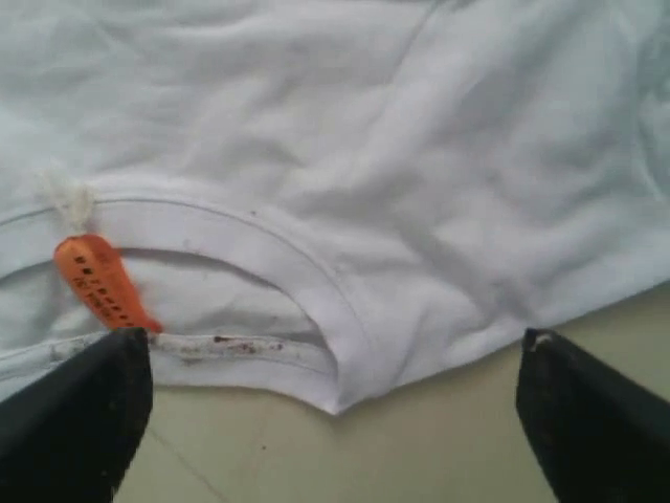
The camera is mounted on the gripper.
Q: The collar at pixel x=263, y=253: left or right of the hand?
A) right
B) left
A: B)
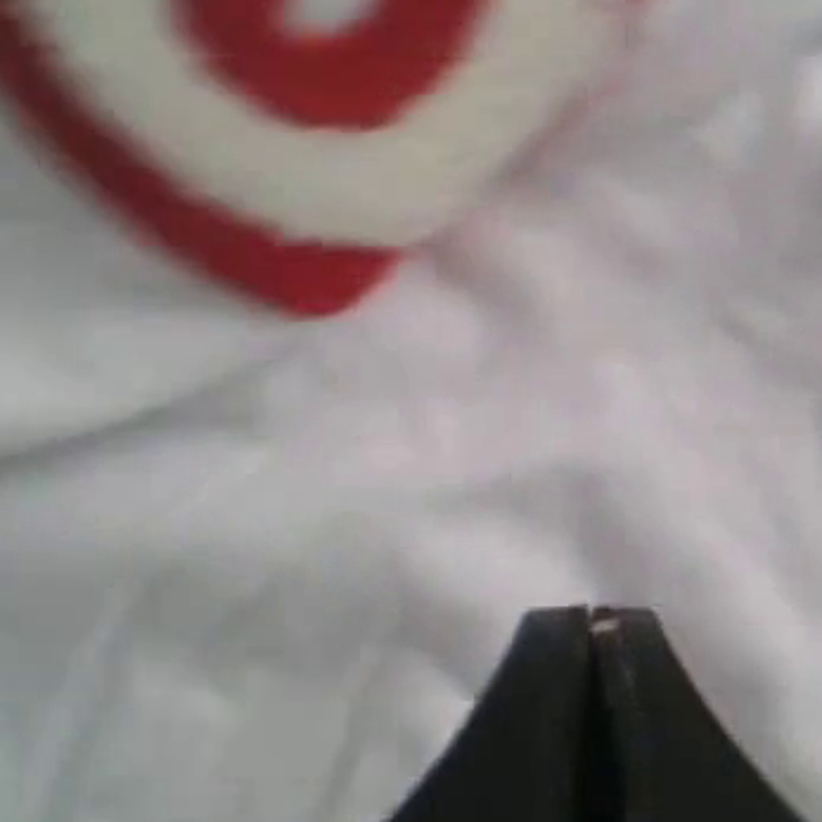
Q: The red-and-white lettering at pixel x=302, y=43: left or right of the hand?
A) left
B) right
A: A)
